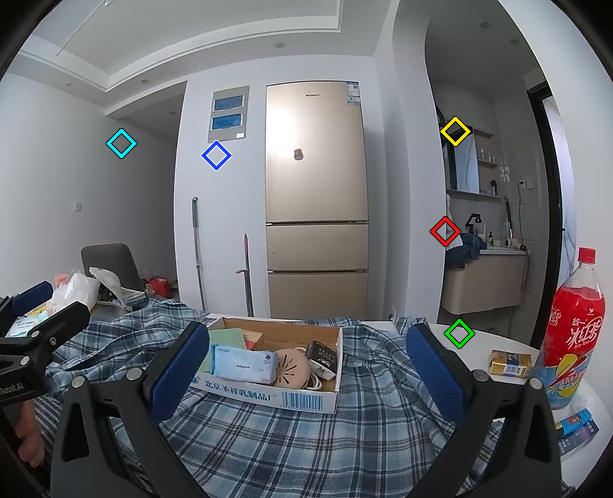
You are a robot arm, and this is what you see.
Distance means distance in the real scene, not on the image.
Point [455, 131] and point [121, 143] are 3.74 m apart.
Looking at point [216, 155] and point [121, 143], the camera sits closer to point [216, 155].
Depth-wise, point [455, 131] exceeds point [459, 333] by 1.09 m.
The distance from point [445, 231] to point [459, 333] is 0.97 m.
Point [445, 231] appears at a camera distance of 1.20 m.
